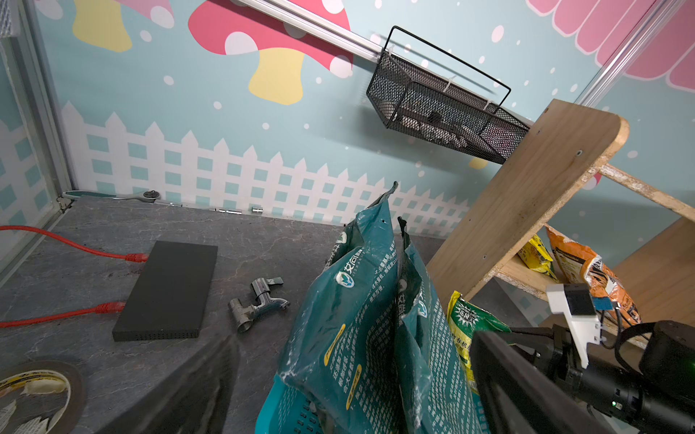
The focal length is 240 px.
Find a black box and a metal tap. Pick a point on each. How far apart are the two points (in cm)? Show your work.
Black box: pixel (164, 289), depth ≈ 38.2 cm
Metal tap: pixel (258, 302), depth ≈ 44.1 cm
Offset across the image ≈ 13.1 cm
Depth offset = 44.1 - 38.2 = 5.9 cm
Total distance = √(offset across the image² + depth offset²) = √(13.1² + 5.9²) = 14.4 cm
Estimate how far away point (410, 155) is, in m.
0.692
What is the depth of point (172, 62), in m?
0.430
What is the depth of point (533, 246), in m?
0.461
